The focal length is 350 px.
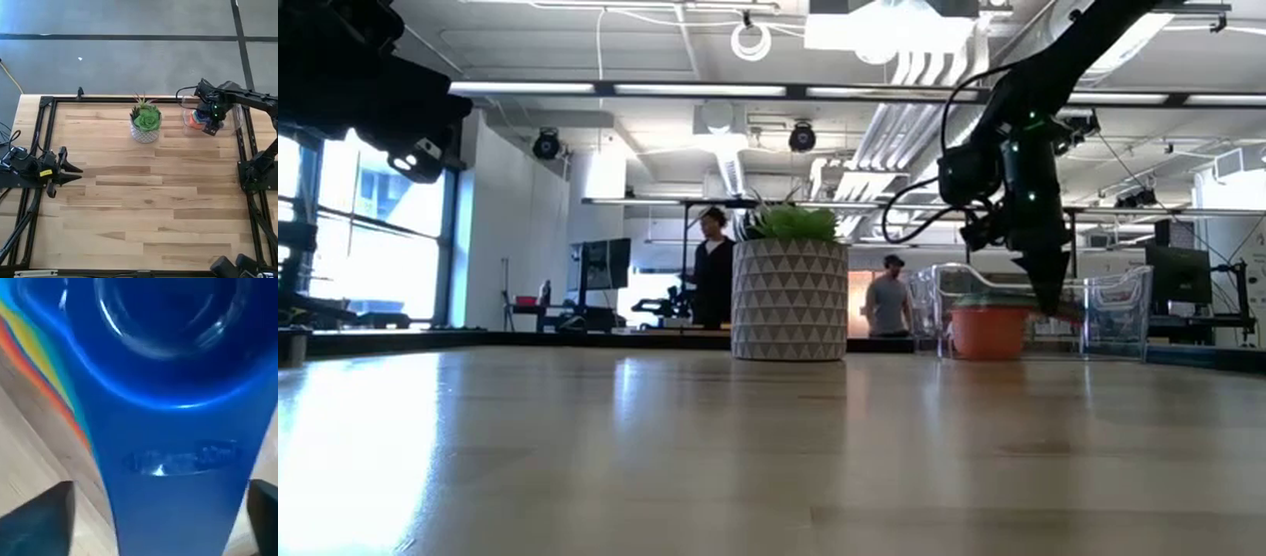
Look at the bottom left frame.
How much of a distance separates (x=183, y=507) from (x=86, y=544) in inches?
4.03

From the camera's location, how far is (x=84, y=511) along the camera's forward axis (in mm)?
175

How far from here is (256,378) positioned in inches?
2.95

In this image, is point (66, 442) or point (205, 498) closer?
point (205, 498)

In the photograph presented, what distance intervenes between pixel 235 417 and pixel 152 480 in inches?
1.05

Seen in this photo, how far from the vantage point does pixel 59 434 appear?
0.157 meters

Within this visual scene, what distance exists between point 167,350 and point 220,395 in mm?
15

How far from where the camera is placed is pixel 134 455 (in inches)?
3.29

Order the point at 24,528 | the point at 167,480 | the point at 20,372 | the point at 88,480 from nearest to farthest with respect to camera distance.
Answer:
the point at 24,528 < the point at 167,480 < the point at 20,372 < the point at 88,480

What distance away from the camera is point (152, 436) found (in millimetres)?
80

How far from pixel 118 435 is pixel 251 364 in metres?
0.033

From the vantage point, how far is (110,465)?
0.085 metres

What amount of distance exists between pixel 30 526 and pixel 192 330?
0.181 feet

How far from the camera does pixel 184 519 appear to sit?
0.340ft

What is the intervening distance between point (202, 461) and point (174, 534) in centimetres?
3.3

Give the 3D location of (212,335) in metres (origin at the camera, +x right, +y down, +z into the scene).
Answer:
(0.016, -0.018, 0.079)

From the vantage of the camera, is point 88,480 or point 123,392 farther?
point 88,480

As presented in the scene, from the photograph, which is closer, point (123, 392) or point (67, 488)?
point (123, 392)

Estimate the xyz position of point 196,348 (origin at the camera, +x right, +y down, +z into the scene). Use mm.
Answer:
(13, -15, 78)

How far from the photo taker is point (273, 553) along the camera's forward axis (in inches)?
3.52

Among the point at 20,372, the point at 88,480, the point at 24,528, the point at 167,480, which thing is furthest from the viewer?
the point at 88,480

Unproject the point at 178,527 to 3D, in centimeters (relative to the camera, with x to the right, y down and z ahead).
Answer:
(1.2, 3.5, 10.6)

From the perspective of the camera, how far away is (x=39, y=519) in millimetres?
75
